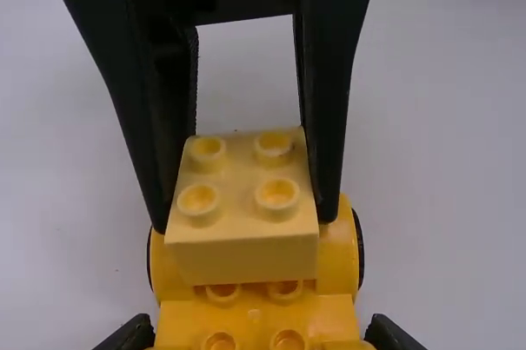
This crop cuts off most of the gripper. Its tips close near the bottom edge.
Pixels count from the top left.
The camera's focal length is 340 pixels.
In the wrist camera image, the vertical offset of the pale block at (243, 254) from the gripper's pointing line is 30 mm up.
